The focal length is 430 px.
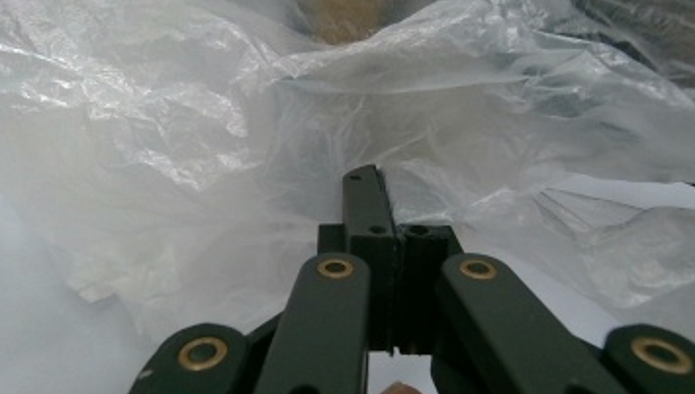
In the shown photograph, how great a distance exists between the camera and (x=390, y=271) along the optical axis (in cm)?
8.4

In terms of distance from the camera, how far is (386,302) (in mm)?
86

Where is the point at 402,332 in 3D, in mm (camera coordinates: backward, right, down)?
(-90, 12, 29)

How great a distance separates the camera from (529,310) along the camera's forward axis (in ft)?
0.21

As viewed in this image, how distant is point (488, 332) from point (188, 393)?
41 millimetres

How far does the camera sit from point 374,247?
0.275ft

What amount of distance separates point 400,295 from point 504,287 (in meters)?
0.02

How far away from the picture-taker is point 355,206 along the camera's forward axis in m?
0.10

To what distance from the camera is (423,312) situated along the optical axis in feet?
0.29

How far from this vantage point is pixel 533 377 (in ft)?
0.17

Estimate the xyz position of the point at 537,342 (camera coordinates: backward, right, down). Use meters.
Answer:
(-0.058, 0.026, 0.020)

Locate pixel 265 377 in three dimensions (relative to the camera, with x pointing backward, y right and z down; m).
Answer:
(-0.052, -0.010, 0.022)

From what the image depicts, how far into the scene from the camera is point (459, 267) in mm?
75

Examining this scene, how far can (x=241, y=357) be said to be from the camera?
0.06 metres

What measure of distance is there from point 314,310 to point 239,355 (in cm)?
1.2
